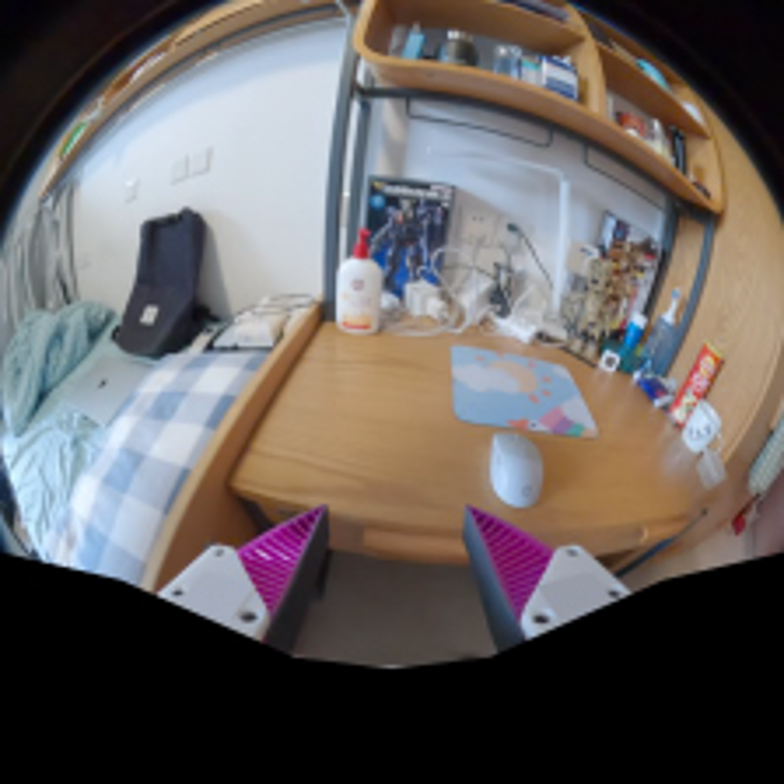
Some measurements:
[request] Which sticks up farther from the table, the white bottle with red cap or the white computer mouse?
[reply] white bottle with red cap
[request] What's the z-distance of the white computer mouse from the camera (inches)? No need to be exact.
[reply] 12
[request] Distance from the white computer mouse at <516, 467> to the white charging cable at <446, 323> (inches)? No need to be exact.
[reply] 17
